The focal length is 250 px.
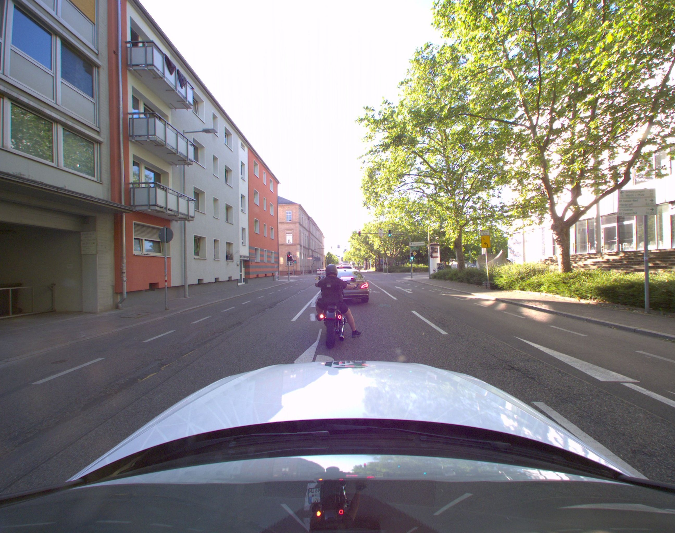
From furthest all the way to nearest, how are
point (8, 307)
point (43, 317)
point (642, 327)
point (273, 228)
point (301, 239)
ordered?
point (301, 239) → point (273, 228) → point (8, 307) → point (43, 317) → point (642, 327)

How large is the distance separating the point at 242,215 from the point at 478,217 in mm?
19573

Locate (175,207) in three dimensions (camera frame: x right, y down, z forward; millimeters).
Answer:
(-7335, -2489, 11098)

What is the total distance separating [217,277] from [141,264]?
6370mm

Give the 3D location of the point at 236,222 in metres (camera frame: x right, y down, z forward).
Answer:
(-8.29, -3.32, 19.78)

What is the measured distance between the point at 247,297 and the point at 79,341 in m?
7.83

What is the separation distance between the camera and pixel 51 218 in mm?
7972

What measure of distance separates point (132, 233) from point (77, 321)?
391cm

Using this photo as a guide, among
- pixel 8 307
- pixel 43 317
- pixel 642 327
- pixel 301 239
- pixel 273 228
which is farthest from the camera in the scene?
pixel 301 239

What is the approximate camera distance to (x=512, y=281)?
43.6 feet

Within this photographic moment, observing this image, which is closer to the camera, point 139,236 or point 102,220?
point 102,220

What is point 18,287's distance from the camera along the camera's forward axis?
8.78 m

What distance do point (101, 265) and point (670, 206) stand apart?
1259 inches

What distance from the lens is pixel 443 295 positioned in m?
12.9

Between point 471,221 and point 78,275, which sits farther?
point 471,221

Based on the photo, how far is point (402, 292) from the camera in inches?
574

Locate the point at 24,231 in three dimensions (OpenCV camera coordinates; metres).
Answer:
(-11.46, -1.20, 9.10)

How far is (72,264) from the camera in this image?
356 inches

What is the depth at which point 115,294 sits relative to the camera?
948 cm

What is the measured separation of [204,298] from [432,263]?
26.5 metres

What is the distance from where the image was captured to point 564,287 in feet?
33.2

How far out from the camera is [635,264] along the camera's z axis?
13.9 meters

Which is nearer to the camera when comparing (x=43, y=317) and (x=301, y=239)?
(x=43, y=317)
